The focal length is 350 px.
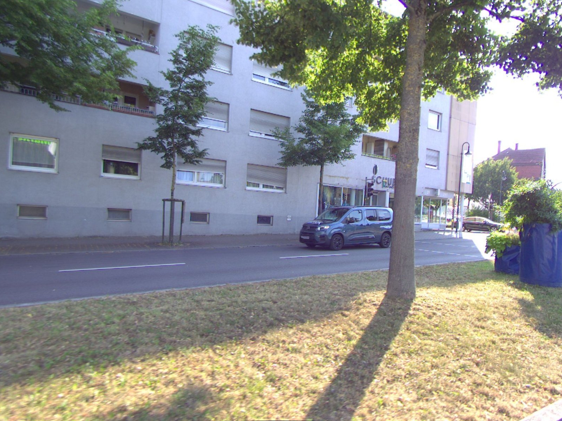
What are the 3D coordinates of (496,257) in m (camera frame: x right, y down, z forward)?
(5.30, 1.12, 8.52)

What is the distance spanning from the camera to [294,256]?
35.1 feet

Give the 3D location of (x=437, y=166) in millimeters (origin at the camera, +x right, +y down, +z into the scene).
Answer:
(11928, -3247, 26392)

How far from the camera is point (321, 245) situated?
47.8ft

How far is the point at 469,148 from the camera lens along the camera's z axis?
92.9 ft

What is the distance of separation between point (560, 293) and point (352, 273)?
360cm

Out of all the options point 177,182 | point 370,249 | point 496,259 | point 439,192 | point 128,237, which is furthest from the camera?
point 439,192

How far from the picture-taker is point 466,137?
28073 mm

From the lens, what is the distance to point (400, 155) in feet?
16.7

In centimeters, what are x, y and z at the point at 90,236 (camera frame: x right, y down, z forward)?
(-779, 101, 1413)

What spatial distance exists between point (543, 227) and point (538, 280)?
1.01m

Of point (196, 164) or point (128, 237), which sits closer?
point (128, 237)

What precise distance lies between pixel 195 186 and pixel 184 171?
2.90ft

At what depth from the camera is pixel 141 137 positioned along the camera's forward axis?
15.3m

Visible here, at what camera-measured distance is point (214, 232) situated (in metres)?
17.3

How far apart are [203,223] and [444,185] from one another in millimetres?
19296

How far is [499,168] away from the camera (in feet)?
147

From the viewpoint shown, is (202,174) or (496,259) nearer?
(496,259)

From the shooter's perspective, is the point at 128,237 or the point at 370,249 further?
the point at 128,237

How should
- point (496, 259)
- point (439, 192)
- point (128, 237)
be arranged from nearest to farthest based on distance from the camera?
point (496, 259), point (128, 237), point (439, 192)

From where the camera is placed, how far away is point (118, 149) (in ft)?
49.0

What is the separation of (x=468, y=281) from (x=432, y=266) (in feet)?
6.12

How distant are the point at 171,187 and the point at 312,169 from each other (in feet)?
29.4
